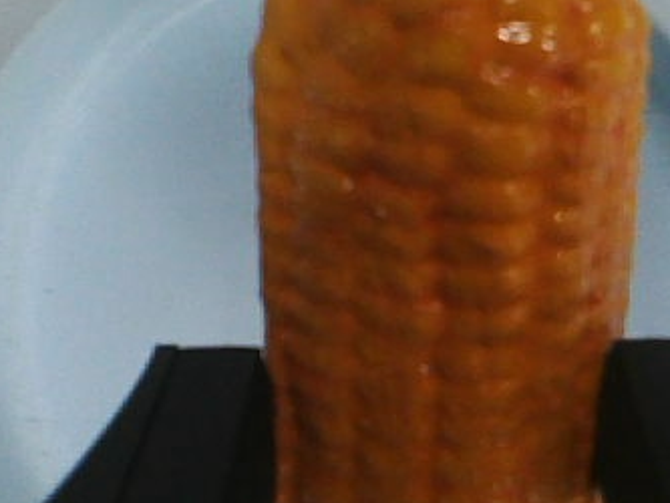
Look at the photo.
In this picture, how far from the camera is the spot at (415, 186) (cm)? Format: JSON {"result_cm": 9.5}
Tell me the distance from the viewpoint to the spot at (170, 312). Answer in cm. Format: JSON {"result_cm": 23.4}
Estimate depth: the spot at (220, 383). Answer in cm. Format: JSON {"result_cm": 10.4}
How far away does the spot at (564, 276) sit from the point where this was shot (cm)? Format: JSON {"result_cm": 10.1}
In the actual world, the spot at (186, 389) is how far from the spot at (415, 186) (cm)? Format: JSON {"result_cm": 3.1}
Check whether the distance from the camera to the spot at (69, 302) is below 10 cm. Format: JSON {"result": false}
